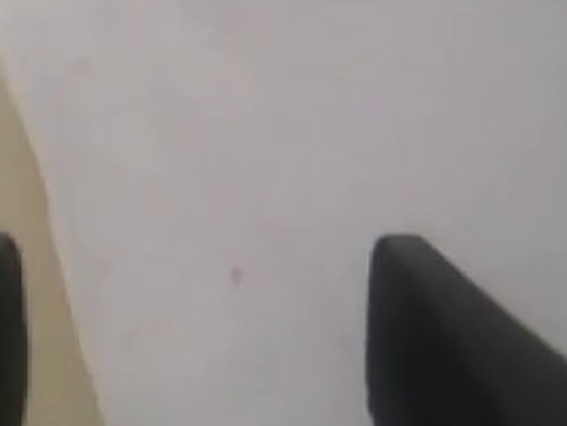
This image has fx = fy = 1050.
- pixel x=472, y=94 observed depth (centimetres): 30
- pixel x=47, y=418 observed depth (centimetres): 27
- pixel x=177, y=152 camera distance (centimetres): 29
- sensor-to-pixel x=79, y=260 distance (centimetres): 28
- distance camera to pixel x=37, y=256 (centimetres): 28
